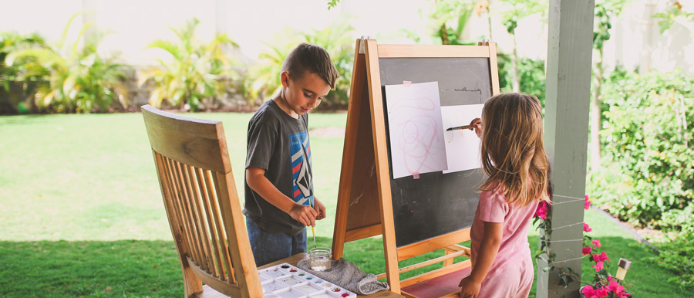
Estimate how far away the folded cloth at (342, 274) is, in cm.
180.7
